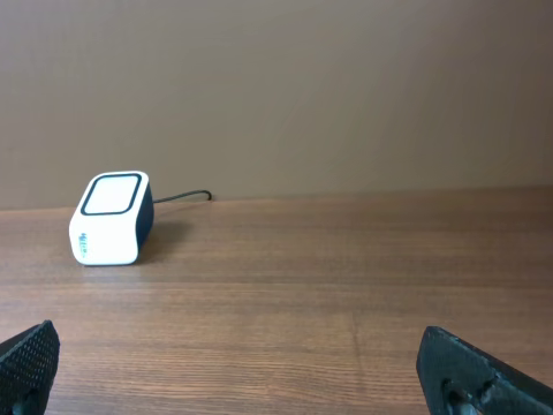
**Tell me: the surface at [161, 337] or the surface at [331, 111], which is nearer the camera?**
The surface at [161, 337]

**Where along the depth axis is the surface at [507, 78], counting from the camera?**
About 559 millimeters

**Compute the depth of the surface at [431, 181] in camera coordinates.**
About 628 millimeters

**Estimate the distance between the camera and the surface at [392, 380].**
About 304 millimeters

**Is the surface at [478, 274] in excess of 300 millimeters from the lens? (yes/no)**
Yes

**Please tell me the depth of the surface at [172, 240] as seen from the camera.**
About 520 millimeters

